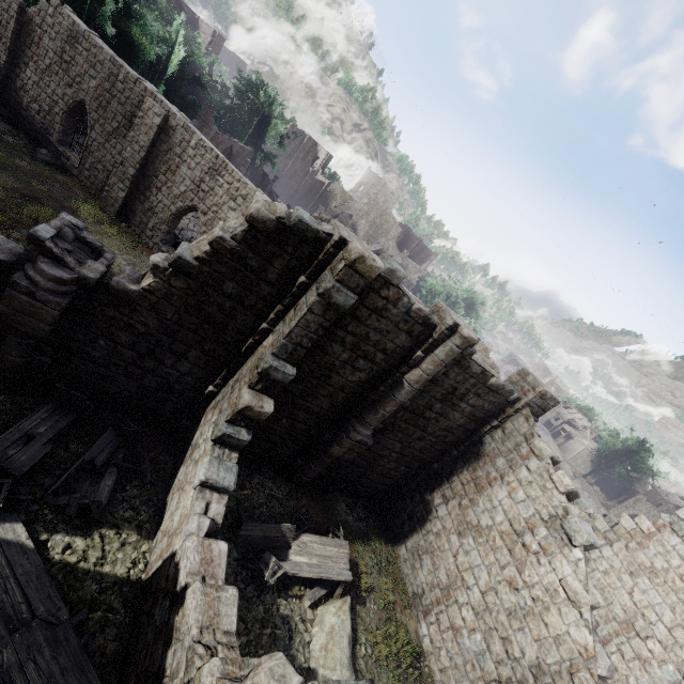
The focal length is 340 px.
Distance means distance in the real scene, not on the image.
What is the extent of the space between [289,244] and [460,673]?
13.2m

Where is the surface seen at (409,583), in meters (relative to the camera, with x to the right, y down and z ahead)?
(2.51, 8.92, 12.66)

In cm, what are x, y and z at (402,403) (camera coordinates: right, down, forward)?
(202, 206, 1147)

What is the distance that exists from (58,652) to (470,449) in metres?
12.5

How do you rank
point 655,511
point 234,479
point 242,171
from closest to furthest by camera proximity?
point 234,479 < point 242,171 < point 655,511

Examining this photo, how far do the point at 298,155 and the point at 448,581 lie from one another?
70149 millimetres

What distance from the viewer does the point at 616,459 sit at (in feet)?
211

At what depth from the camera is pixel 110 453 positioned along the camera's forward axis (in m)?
8.90

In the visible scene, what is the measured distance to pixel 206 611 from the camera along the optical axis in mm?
5395

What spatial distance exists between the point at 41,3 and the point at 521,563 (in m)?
32.2

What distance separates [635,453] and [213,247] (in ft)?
270

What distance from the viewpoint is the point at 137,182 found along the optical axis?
1831 centimetres

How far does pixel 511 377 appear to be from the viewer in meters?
13.2

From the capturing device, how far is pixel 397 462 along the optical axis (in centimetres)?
1383

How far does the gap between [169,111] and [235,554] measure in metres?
19.6

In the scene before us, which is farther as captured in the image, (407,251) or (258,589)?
(407,251)

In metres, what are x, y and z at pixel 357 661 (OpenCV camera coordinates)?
(0.42, 8.75, 9.38)

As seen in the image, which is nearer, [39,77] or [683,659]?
[683,659]

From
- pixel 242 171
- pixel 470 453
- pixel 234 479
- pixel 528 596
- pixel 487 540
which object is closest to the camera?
pixel 234 479

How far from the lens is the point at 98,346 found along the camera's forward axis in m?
9.00

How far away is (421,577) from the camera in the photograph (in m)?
12.4

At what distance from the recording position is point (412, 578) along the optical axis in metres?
12.7
